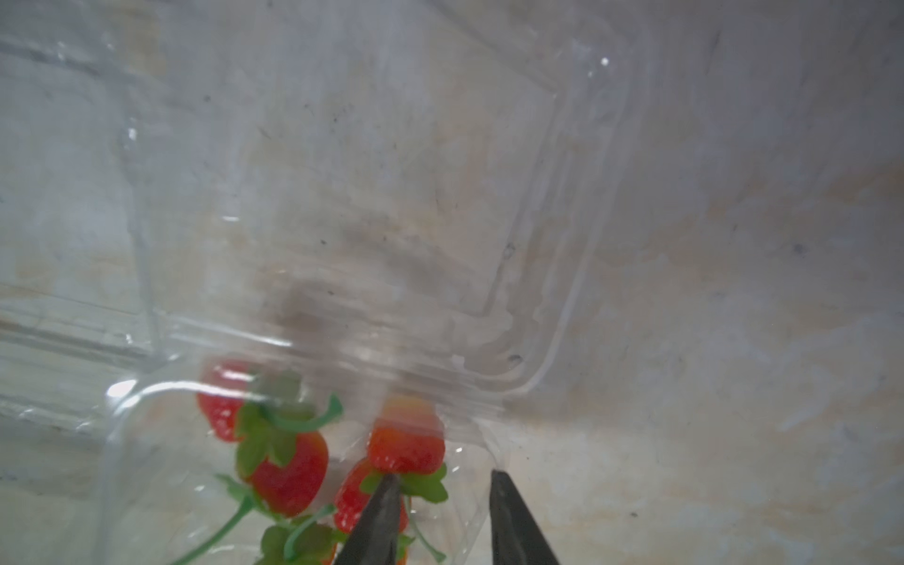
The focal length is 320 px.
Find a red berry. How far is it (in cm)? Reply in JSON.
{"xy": [287, 487], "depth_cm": 9.7}
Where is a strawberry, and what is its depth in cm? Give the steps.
Location: (406, 446)
Edge pixels: (371, 433), (443, 437)
Size in pixels = √((443 − 371)² + (437 − 433)²) = 72 px
Physical size ≈ 2.4 cm
Distance from the camera = focal length × physical size ÷ size in pixels = 320 × 2.4 ÷ 72 = 10.7 cm
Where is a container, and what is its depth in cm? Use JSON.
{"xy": [312, 189], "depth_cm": 9.8}
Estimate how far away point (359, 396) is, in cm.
11.6
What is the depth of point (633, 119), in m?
0.091
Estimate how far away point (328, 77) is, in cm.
9.0
